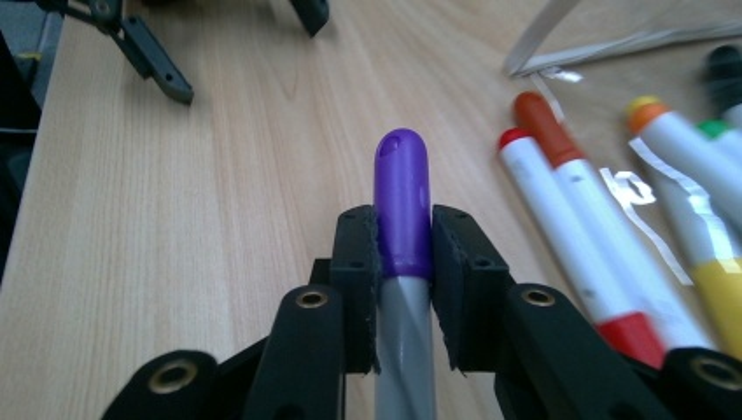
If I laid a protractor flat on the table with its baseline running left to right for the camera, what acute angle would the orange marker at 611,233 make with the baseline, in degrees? 75 degrees
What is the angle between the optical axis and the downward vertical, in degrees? 32 degrees
